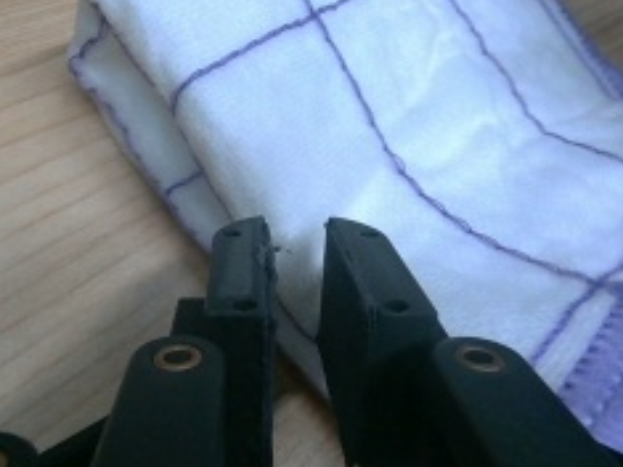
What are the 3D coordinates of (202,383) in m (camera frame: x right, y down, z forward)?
(-0.013, 0.017, 0.064)

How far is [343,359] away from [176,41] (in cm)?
5.9

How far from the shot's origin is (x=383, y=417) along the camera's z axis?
0.077 metres

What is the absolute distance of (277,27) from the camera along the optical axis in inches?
4.31

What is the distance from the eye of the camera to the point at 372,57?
5.00 inches

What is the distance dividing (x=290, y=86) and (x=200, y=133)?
0.068 feet

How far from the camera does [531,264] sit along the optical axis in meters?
0.123

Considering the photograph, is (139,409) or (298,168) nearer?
(139,409)

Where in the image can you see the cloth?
(420, 131)

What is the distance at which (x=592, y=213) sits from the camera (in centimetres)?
14.8

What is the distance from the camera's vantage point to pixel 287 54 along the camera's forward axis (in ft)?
0.359

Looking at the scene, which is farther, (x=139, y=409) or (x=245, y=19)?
(x=245, y=19)

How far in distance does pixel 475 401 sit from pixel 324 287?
0.035 meters

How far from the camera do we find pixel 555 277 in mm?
124

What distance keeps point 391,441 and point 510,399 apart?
2.0 cm

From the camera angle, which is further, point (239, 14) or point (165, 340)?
point (239, 14)

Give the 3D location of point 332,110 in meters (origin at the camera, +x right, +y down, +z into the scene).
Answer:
(0.004, -0.024, 0.113)

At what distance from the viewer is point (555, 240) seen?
13.3 centimetres
